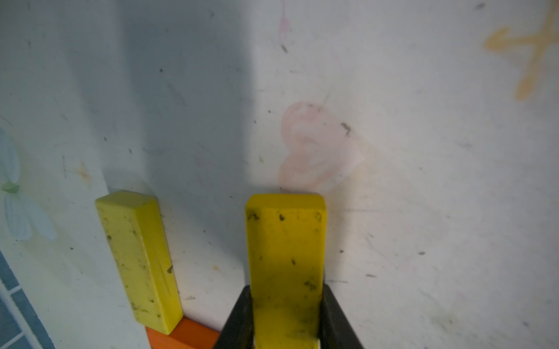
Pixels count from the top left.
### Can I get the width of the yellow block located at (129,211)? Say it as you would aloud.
three centimetres

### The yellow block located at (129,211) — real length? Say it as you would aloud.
nine centimetres

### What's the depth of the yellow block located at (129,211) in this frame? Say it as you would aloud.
ten centimetres

